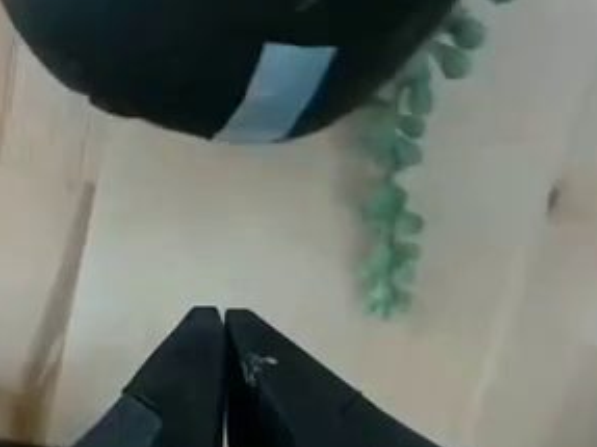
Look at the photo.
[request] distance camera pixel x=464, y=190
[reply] I'd estimate 0.210 m.
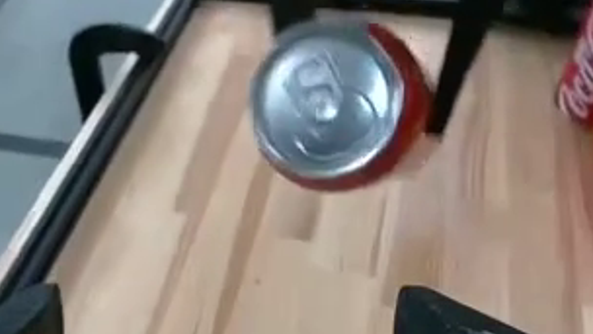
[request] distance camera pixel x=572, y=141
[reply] I'd estimate 0.571 m.
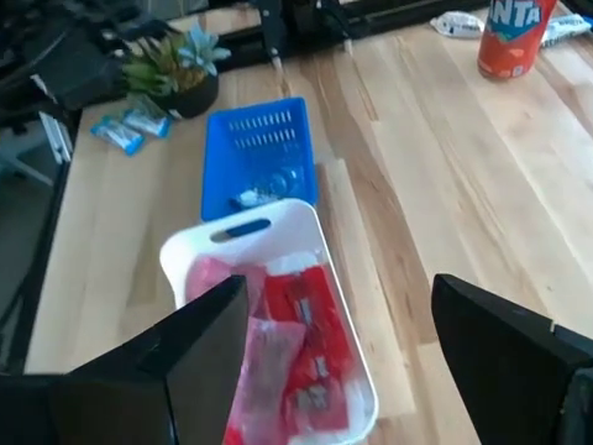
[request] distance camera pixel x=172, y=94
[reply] I'd estimate 0.511 m.
